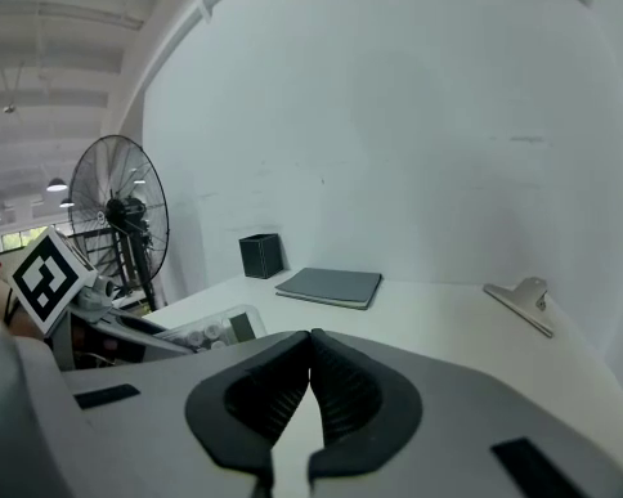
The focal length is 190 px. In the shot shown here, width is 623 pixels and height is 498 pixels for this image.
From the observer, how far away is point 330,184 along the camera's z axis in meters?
0.482

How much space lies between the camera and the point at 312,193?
515mm

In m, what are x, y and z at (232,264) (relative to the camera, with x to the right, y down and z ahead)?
(-0.332, 0.069, 0.785)

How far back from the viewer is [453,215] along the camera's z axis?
35.6cm

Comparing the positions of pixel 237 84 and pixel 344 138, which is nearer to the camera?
pixel 344 138

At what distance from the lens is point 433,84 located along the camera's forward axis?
0.296m

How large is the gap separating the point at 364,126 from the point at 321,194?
20.5cm

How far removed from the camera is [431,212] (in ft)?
1.241

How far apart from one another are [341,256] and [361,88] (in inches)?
17.18

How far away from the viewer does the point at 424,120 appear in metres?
0.332

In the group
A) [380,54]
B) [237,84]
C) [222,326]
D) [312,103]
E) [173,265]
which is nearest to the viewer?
[222,326]

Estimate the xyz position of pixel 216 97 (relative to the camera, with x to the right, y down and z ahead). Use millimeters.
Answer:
(-403, -634, 627)

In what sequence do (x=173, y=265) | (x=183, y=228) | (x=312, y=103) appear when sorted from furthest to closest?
(x=173, y=265), (x=183, y=228), (x=312, y=103)

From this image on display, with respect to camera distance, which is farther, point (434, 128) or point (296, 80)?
point (296, 80)

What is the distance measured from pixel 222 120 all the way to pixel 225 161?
18.0 cm

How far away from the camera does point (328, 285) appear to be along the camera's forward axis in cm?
45.6

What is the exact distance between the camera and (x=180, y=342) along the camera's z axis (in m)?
0.169

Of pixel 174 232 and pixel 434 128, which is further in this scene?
pixel 174 232

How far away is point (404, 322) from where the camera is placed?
1.041 feet

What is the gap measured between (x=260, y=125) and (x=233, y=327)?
0.605 m

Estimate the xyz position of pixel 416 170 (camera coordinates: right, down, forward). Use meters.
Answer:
(0.229, -0.167, 0.372)

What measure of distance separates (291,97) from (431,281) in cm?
62.6

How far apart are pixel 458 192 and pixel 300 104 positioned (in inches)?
18.35
